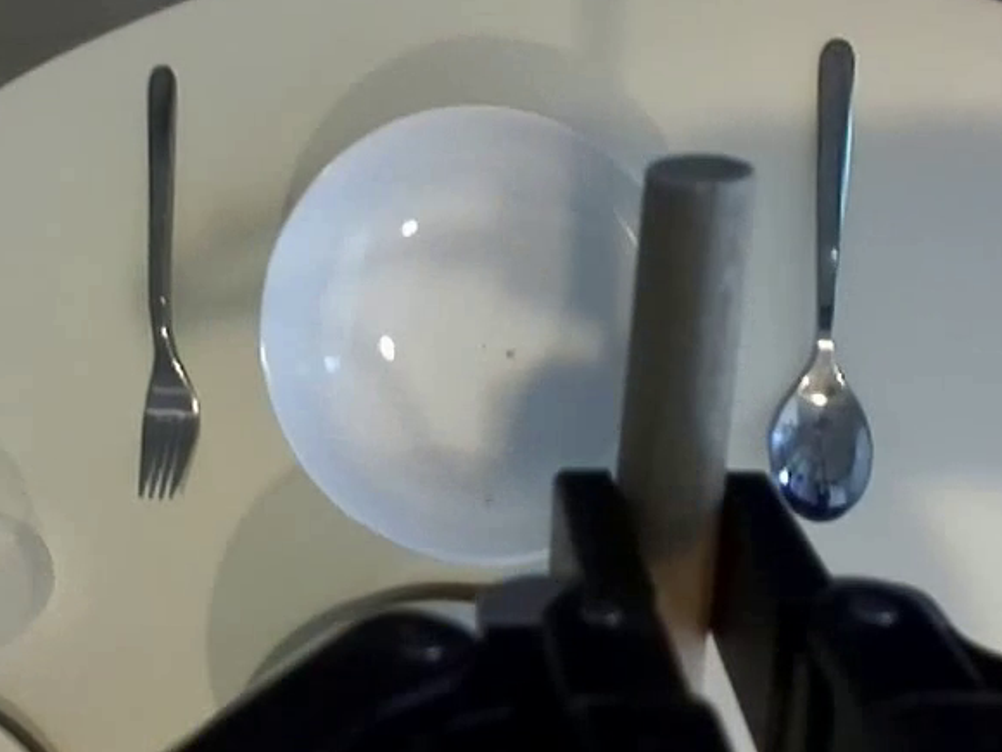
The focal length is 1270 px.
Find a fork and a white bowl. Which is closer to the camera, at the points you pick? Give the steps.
Fork: at (170, 401), depth ≈ 58.7 cm
White bowl: at (455, 249), depth ≈ 53.1 cm
Comparison: 53.1 < 58.7
Closer to the camera: white bowl
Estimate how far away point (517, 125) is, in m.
0.485
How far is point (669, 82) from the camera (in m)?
0.519
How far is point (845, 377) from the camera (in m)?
0.512
